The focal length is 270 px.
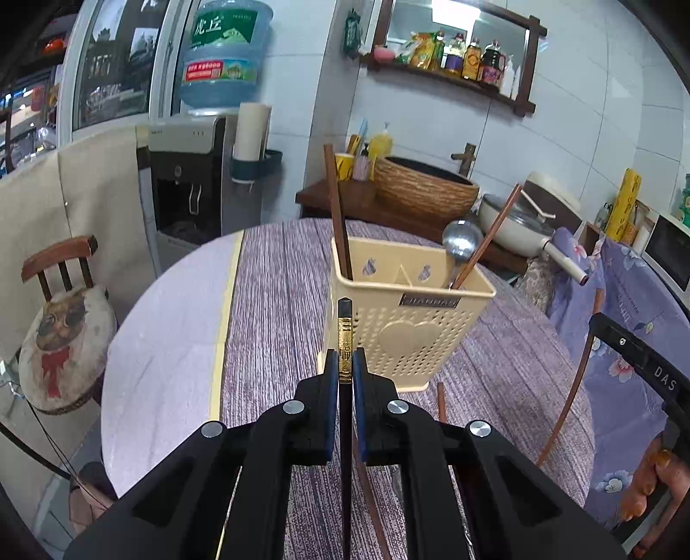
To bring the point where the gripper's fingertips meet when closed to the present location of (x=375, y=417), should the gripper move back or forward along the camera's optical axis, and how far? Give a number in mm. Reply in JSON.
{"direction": "back", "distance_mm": 56}

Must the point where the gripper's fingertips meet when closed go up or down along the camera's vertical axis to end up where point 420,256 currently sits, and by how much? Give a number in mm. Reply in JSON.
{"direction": "up", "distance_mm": 67}

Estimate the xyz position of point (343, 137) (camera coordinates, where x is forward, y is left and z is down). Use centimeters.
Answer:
(102.6, 0.9, -66.6)

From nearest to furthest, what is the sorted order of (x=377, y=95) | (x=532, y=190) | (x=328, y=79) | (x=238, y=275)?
(x=238, y=275) → (x=328, y=79) → (x=532, y=190) → (x=377, y=95)

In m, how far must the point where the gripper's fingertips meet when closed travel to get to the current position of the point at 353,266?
0.13

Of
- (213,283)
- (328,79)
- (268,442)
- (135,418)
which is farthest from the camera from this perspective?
(328,79)

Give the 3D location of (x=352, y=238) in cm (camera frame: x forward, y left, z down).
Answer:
(23.6, -0.6, -4.5)

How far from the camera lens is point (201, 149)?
0.56 metres

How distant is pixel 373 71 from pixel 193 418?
129.4 centimetres

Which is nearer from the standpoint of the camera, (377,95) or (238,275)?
(238,275)

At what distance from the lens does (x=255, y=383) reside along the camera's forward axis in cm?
26.5

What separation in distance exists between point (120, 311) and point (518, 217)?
4.461ft

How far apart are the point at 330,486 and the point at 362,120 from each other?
4.074ft

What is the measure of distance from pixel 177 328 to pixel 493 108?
50.90 inches

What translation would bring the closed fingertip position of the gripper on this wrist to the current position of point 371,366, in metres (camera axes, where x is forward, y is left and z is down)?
(0.123, -0.026, 0.042)

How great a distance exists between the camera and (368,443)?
0.07m

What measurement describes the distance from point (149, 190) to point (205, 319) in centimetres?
72.5

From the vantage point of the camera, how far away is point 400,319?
20.9 centimetres

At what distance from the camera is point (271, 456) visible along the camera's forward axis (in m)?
0.06

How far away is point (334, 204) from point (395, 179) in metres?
0.63

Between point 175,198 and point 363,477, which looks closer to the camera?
point 363,477

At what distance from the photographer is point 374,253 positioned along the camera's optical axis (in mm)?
245

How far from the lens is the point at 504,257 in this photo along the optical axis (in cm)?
71.9

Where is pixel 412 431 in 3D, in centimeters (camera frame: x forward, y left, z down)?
(6.5, -1.9, 4.0)

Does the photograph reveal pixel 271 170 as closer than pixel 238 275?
No

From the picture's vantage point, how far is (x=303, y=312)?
367mm

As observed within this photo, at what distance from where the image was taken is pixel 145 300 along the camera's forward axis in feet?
1.03
